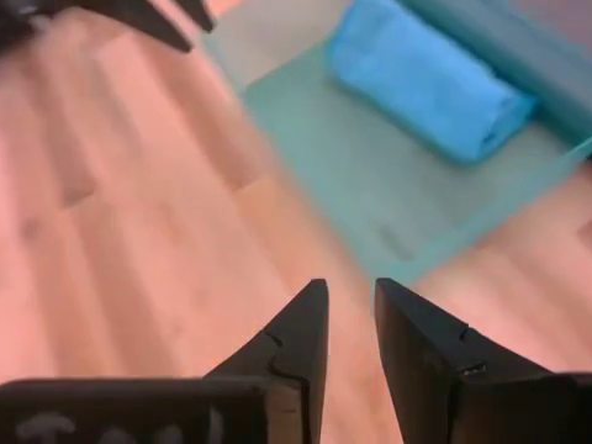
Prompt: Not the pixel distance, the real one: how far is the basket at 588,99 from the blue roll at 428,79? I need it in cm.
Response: 10.0

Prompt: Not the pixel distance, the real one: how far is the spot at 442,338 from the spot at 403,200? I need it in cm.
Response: 23.0

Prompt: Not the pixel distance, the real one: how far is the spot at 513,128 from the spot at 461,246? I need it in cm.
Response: 9.5

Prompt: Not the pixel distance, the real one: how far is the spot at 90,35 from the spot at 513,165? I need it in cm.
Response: 46.7

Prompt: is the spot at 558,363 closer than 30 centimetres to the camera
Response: yes

